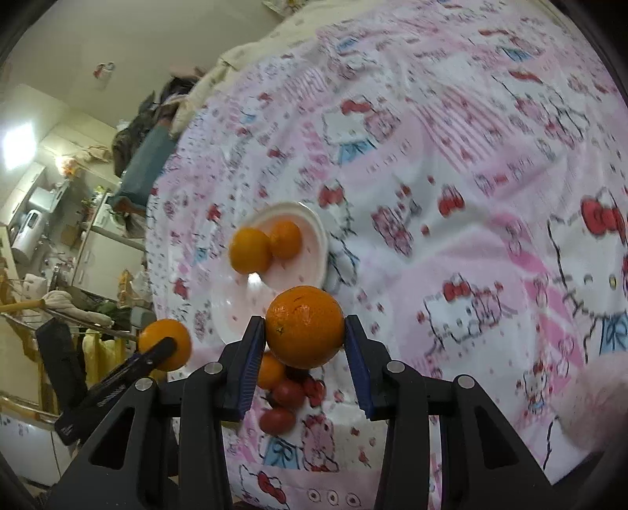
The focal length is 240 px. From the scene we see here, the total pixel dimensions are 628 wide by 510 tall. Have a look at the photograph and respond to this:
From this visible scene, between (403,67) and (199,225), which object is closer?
(403,67)

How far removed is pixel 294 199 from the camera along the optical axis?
1.062 ft

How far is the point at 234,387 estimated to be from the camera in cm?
7.0

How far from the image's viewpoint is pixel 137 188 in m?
0.525

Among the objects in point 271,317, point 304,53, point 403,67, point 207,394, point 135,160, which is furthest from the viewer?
point 135,160

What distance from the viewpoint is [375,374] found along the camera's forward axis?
0.076 meters

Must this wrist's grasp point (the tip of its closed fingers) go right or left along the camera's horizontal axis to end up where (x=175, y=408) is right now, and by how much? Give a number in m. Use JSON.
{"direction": "left", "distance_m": 0.044}

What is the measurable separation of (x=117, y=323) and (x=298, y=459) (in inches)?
94.86

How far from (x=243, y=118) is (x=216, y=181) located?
172 mm

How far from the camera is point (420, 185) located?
0.209 meters

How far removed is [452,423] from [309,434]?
186 mm

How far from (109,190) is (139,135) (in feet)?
7.581

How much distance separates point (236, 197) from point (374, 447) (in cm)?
40.4

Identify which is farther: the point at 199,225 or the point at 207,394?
the point at 199,225

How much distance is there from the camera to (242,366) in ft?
0.259

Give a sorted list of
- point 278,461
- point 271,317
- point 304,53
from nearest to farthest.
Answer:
point 271,317 < point 278,461 < point 304,53

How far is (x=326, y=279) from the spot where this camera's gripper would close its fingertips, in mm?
126

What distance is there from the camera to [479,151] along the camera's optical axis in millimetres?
168

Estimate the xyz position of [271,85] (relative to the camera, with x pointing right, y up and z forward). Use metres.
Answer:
(-0.089, 0.473, 0.520)

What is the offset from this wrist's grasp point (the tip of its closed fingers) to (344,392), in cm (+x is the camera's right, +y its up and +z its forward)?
(3.5, -8.2, 6.6)

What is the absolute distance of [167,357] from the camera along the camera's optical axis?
0.204 meters

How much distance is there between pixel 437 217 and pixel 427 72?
20.9 cm

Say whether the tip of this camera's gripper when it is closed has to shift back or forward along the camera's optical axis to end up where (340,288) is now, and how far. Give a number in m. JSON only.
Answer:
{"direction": "forward", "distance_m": 0.106}

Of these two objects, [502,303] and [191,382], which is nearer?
[191,382]

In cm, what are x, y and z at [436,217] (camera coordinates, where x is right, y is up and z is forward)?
(12.2, 4.0, 19.8)

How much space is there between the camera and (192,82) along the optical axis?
0.951m

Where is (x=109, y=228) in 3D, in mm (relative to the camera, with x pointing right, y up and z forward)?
(-2171, 373, 2032)
